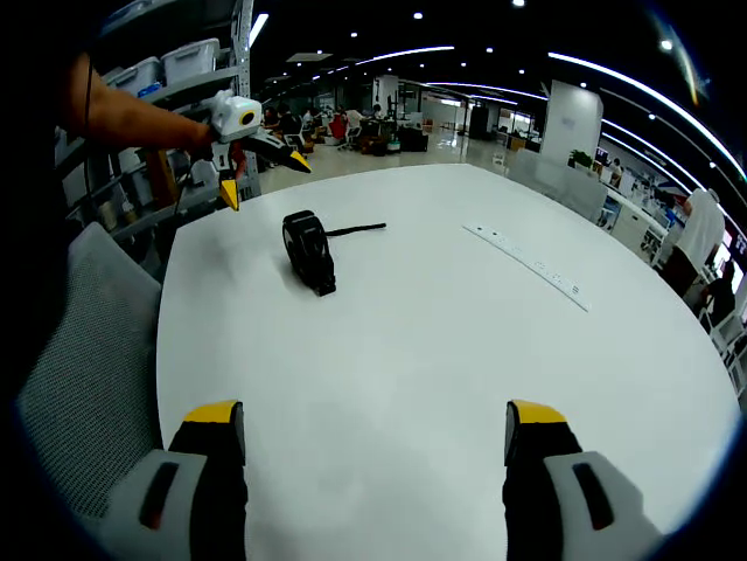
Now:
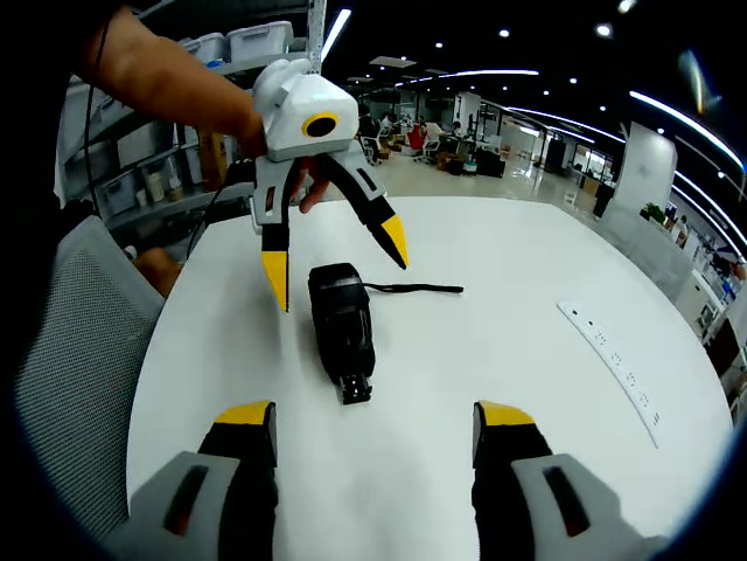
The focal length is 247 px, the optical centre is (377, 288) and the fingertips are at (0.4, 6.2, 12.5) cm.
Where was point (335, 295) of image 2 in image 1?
[302, 223]
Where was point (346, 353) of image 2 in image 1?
[314, 258]
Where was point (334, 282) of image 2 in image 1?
[300, 218]
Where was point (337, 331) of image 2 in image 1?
[308, 242]
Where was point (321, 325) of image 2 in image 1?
[296, 246]
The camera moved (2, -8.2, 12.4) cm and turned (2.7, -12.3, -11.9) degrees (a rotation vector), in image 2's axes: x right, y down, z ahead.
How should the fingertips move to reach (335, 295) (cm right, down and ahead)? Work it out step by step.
Same point in image 1: (302, 223)
Lens distortion: too large to triangulate
Estimated depth ~ 18.4 cm
Right of the camera = (x - centre x) * depth / focal length = (335 - 377) * 18.4 / 247 = -3.1 cm
Down from the camera = (y - centre y) * depth / focal length = (295 - 288) * 18.4 / 247 = 0.5 cm
From the fingertips = (right, down, depth) - fingertips = (-3.1, 0.5, 18.4) - (0.4, 6.2, 12.5) = (-3.5, -5.7, 5.9) cm
Between the fingers? no
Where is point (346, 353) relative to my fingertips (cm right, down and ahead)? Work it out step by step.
Same point in image 1: (314, 258)
Lens distortion: small
Corrected for the turn = (314, 258) rotated by (-2.7, 12.3, 11.9) degrees = (374, 264)
Parallax in y = 264 - 353 = -89 px
Pixels from centre = 264 - 288 = -24 px
Depth = (focal length * move down - pixels from centre * move ahead) / parallax = (247 * (-8.2) - (-24) * 12.4) / (-89) = (-2025.4 - (-297.6)) / (-89) = -1727.8 / (-89) = 19.4 cm
Right of the camera ~ -2.6 cm
Down from the camera ~ 5.2 cm
From the fingertips = (right, down, depth) - fingertips = (-2.6, 5.2, 19.4) - (0.4, 6.2, 12.5) = (-3.0, -1.0, 6.9) cm
Between the fingers? no
